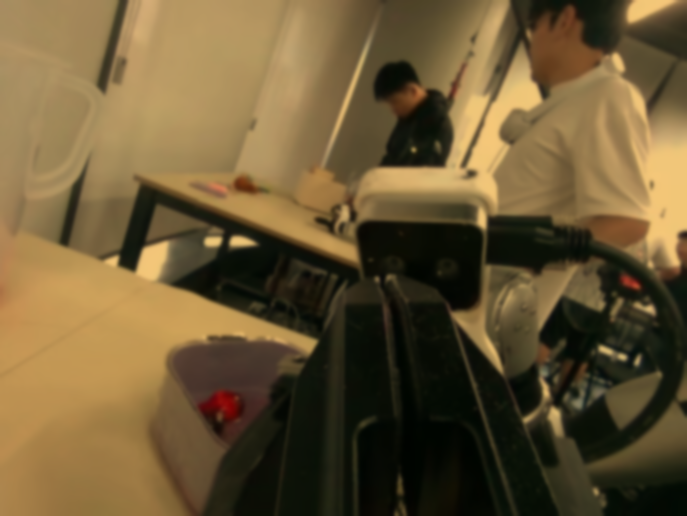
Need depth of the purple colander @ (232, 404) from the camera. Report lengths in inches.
Around 14.8 inches.

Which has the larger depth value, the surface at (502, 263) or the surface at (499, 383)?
Probably the surface at (502, 263).

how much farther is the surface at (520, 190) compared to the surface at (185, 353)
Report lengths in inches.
The gap is 21.2 inches.

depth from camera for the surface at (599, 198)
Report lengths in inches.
Approximately 32.6 inches.

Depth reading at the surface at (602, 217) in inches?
It's 32.5 inches away.

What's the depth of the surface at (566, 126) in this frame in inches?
Approximately 34.2 inches.

